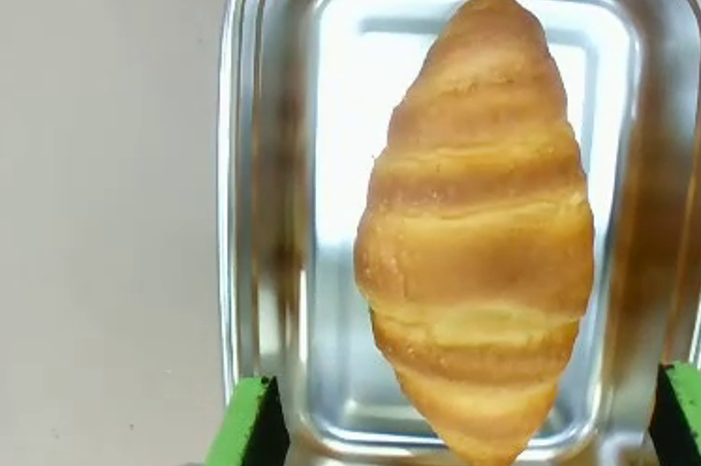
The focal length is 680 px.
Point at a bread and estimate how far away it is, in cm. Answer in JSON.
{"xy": [474, 243], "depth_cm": 17.4}
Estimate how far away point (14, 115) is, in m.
0.207
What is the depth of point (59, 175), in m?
0.213
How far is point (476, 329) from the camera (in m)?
0.179
